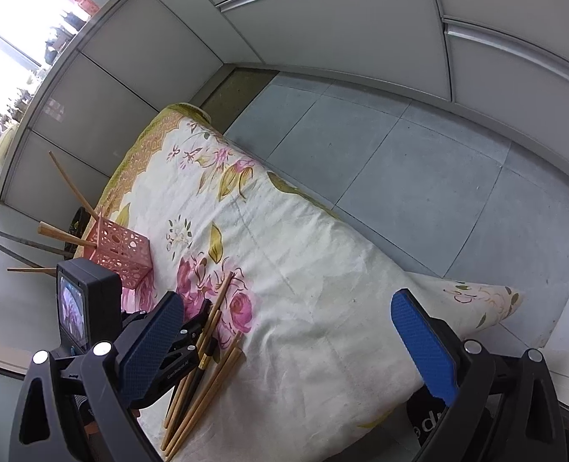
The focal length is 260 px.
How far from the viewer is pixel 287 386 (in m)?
0.194

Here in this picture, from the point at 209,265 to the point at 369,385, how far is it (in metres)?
0.216

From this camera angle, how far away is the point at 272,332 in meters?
0.221

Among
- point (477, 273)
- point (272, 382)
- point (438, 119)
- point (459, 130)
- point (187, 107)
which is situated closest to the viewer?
point (272, 382)

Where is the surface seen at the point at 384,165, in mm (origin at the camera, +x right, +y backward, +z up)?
(238, -569, 154)

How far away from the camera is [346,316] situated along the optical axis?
190 millimetres

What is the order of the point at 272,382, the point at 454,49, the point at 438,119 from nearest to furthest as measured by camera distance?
the point at 272,382
the point at 454,49
the point at 438,119

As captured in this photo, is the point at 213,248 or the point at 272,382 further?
the point at 213,248

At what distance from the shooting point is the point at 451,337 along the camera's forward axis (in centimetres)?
7.0

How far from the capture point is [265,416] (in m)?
0.192

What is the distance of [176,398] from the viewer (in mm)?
248

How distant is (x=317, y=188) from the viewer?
649 millimetres

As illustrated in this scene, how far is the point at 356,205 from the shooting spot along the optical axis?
0.578m

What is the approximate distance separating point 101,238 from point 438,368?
395 millimetres

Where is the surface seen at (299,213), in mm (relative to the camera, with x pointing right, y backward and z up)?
(15, -251, 17)

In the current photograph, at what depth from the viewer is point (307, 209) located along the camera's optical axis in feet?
0.819

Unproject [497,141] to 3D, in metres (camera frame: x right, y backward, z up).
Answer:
(0.496, -0.422, 0.205)

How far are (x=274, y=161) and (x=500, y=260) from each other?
0.656 meters

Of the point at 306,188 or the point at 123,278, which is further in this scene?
the point at 306,188

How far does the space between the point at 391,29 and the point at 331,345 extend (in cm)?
54.3

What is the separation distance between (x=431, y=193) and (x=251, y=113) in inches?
28.94

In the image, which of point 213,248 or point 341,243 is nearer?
point 341,243

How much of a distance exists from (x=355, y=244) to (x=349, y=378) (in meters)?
0.111
